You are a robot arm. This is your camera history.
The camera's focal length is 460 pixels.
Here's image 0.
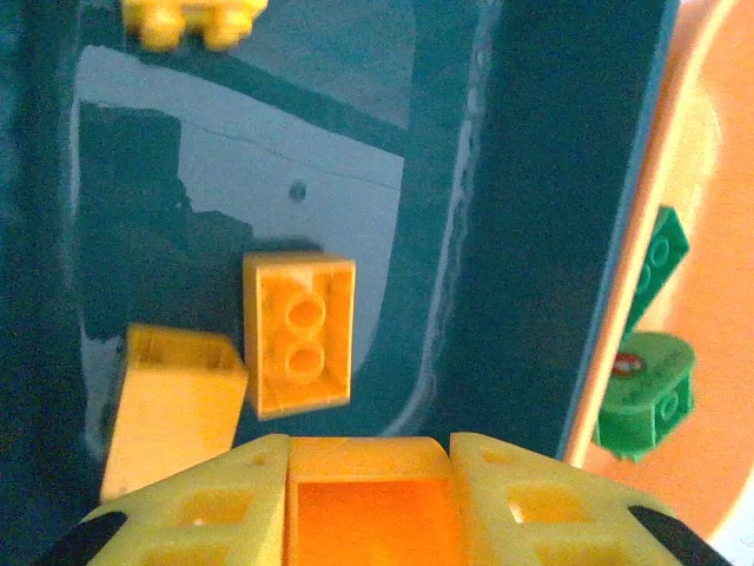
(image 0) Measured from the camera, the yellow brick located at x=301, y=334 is 0.145 metres away.
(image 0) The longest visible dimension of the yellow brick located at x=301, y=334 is 0.051 metres.
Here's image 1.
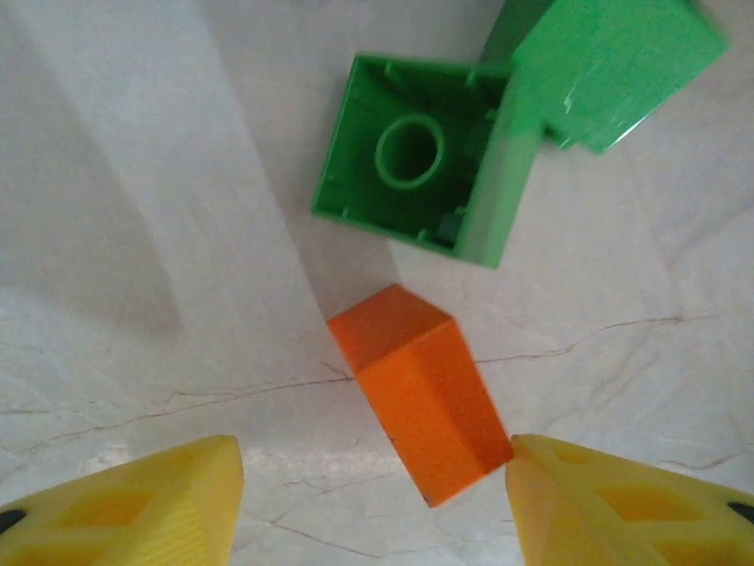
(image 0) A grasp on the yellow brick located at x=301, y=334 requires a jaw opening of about 0.033 metres.
